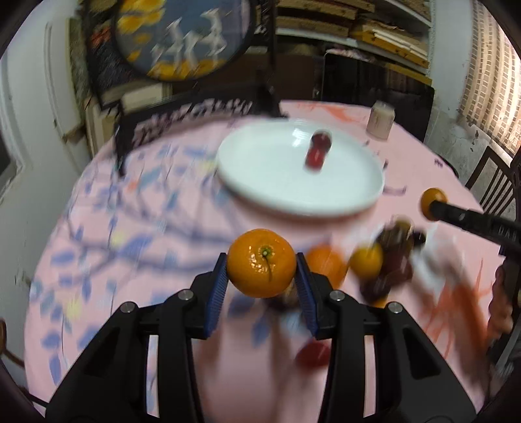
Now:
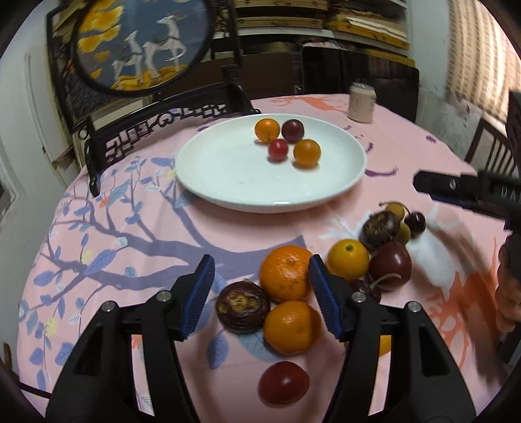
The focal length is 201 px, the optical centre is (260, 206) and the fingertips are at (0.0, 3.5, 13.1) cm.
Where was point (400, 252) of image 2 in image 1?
[404, 263]
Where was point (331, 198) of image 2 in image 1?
[354, 210]
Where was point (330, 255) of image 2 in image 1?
[352, 260]
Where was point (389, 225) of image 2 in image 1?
[398, 240]
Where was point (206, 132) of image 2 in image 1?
[242, 131]
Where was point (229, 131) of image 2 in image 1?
[263, 133]
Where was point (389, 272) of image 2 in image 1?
[394, 279]
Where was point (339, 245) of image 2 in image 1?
[362, 251]
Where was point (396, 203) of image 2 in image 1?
[404, 220]
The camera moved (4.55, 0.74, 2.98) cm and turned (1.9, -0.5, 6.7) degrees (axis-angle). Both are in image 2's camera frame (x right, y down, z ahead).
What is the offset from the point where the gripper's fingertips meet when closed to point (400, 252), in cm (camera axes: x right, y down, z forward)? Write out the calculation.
Match in image 1: (404, 263)
Lens distortion: too large to triangulate
Estimated depth ≈ 12.6 cm
Right of the camera ≈ 11.0 cm
Down from the camera ≈ 3.7 cm
Offset = (right, down, depth) - fingertips = (11.0, 3.7, 12.6) - (0.0, 3.5, 13.1) = (11.0, 0.2, -0.5) cm
Between the fingers? no
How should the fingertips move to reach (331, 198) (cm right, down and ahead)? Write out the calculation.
Match in image 1: (354, 210)
Lens distortion: too large to triangulate
Estimated depth ≈ 17.7 cm
Right of the camera ≈ 6.6 cm
Down from the camera ≈ -0.7 cm
Offset = (right, down, depth) - fingertips = (6.6, -0.7, 17.7) - (0.0, 3.5, 13.1) = (6.6, -4.2, 4.6) cm
Between the fingers? no
